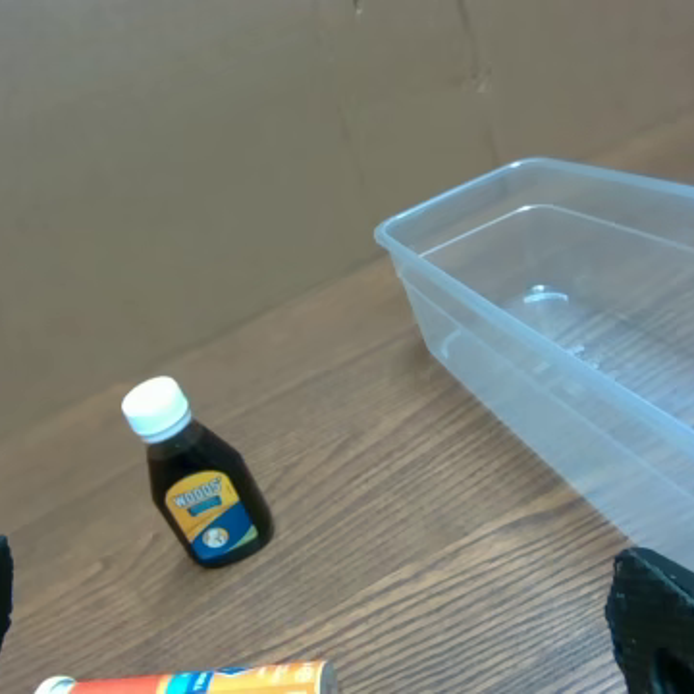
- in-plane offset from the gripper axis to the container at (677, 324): right by 8.6 in and down by 3.0 in
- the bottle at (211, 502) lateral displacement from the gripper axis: left by 2.0 in
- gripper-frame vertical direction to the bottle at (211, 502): down
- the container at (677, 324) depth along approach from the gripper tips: 10.5 in
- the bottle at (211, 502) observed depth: 12.8 in
